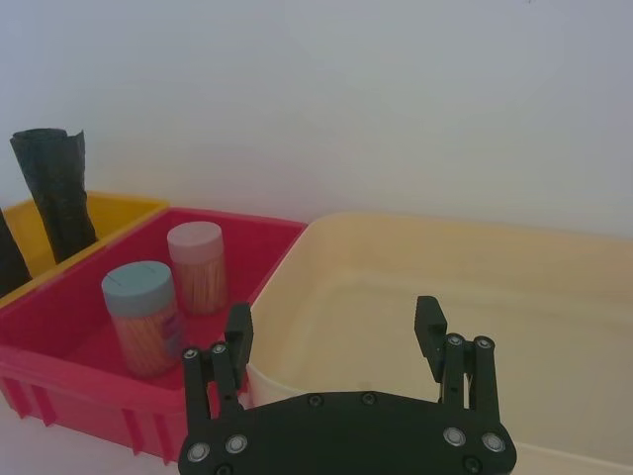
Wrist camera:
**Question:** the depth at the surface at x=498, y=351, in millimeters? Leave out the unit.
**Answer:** 337

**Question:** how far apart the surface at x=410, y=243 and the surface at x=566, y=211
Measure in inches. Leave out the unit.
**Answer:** 5.8

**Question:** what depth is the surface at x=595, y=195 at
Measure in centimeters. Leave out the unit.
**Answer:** 35.5

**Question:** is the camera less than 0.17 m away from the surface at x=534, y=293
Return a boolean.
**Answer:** false

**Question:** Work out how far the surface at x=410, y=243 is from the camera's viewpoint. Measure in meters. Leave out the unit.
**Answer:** 0.411

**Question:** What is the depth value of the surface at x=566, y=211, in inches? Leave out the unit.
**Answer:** 14.4

